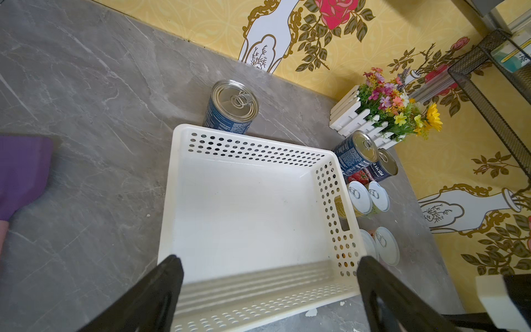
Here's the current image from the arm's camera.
Q1. Would you say the blue-labelled can at (233, 103) is wider than 0.05 meters?
[a] No [b] Yes
A1. [b] Yes

Q2. Estimate depth: the blue-labelled can at (233, 103).
[a] 0.184 meters [b] 0.541 meters [c] 0.107 meters [d] 0.315 meters
A2. [d] 0.315 meters

